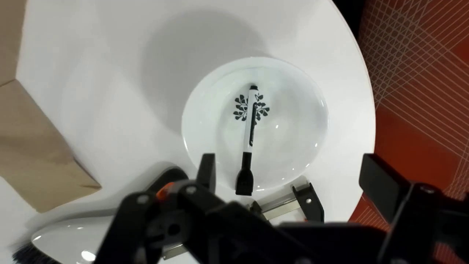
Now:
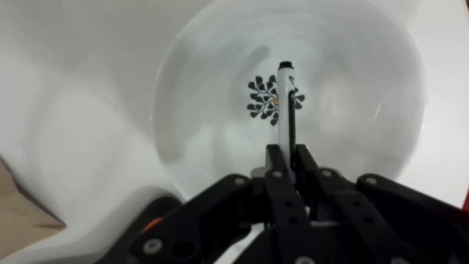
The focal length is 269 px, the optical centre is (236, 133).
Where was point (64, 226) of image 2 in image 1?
[100, 187]
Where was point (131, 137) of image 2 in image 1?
[156, 128]
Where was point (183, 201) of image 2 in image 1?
[187, 172]
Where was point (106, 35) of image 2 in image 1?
[147, 64]
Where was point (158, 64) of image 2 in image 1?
[179, 83]
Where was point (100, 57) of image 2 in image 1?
[141, 77]
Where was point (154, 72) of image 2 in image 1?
[175, 88]
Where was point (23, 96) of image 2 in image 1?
[86, 98]
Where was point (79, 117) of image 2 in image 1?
[122, 113]
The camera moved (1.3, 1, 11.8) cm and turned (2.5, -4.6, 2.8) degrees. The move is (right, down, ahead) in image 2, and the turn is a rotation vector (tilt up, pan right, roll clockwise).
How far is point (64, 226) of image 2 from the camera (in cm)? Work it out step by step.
In image 1: (100, 187)
Lens distortion: small
With the camera's turn undone = (100, 187) rotated by (-2.5, 4.6, -2.8) degrees = (128, 203)
Disparity in x = 128 - 64 = 64 px
Pixels from centre = 128 - 236 = -108 px
Depth = (focal length * move right - pixels from centre * move ahead) / disparity = (269 * 1.3 - (-108) * 11.8) / 64 = (349.7 - (-1274.4)) / 64 = 1624.1 / 64 = 25.4 cm
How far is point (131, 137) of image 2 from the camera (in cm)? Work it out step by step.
In image 1: (156, 128)
Lens distortion: small
With the camera's turn undone = (156, 128) rotated by (-2.5, 4.6, -2.8) degrees = (179, 143)
Disparity in x = 179 - 131 = 48 px
Pixels from centre = 179 - 236 = -57 px
Depth = (focal length * move right - pixels from centre * move ahead) / disparity = (269 * 1.3 - (-57) * 11.8) / 48 = (349.7 - (-672.6)) / 48 = 1022.3 / 48 = 21.3 cm
